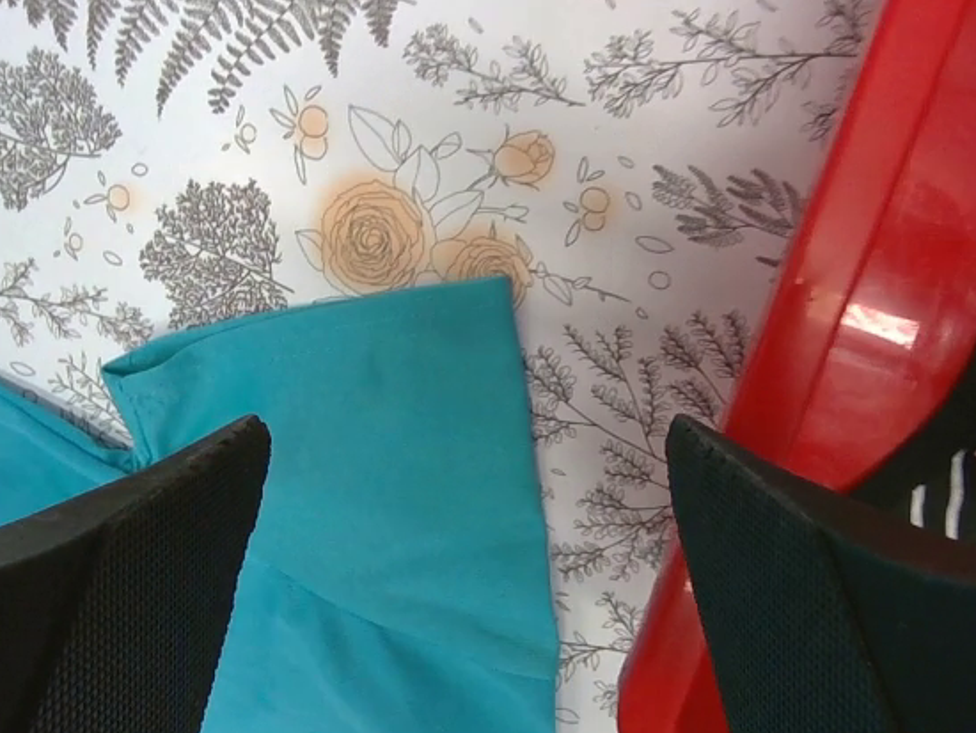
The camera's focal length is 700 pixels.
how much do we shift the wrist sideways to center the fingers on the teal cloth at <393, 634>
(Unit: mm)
Left by 27 mm
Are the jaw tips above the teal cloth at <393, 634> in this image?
Yes
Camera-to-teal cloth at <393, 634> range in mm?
About 252 mm
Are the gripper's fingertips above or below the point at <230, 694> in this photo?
Above
